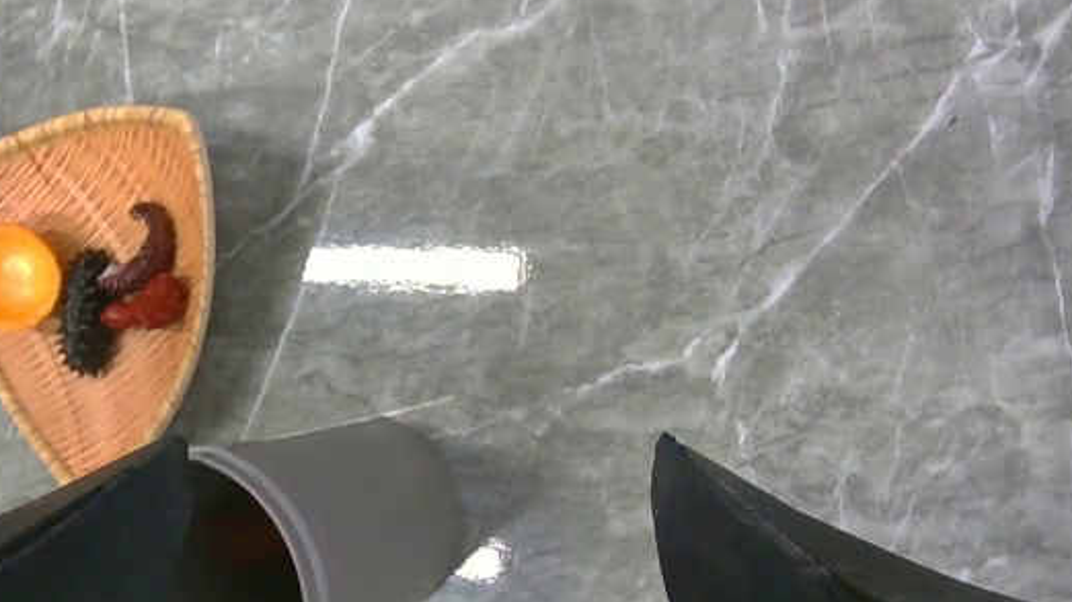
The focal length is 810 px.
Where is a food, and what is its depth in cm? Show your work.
Location: (85, 340)
Endpoints: (88, 249), (88, 374)
Size in the image = 374 − 249 = 125 px
Physical size ≈ 7.2 cm
Depth = focal length × physical size ÷ size in the image = 810 × 7.2 ÷ 125 = 46.7 cm
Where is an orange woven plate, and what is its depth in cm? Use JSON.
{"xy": [66, 177], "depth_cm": 47.2}
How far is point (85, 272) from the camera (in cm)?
46.2
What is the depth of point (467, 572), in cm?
41.4
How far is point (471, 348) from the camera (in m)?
0.41
